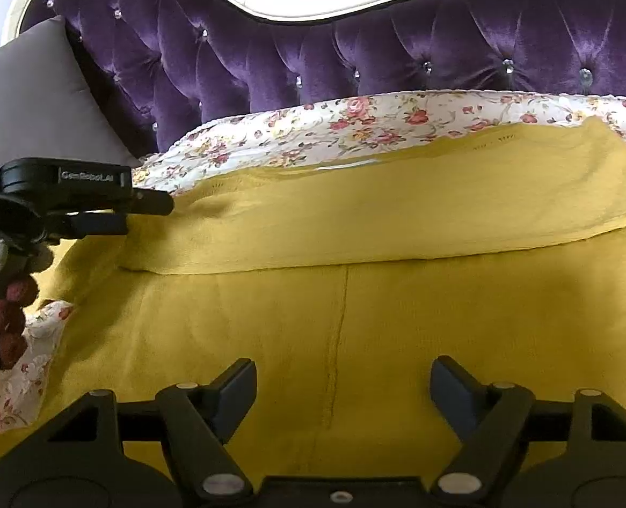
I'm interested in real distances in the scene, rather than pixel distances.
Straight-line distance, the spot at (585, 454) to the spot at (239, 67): 61 centimetres.
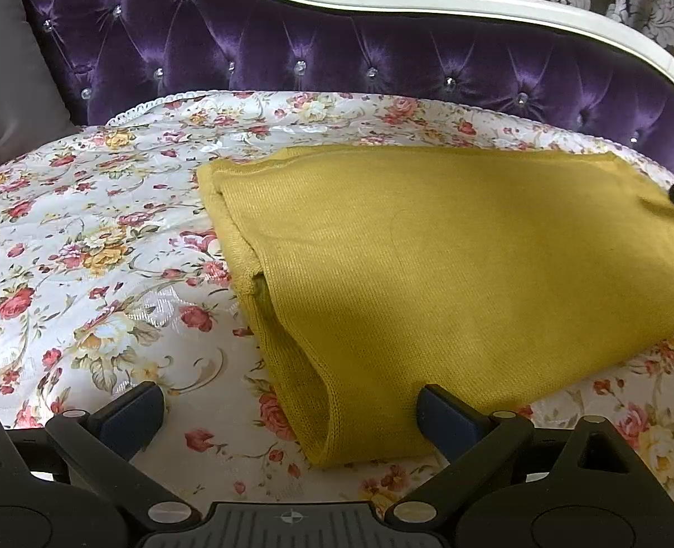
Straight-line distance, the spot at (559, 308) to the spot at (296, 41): 44 centimetres.
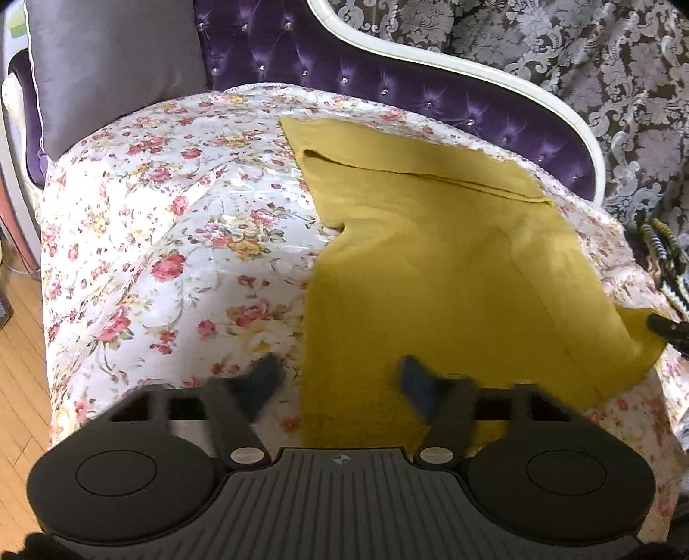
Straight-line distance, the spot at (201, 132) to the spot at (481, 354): 41 centimetres.
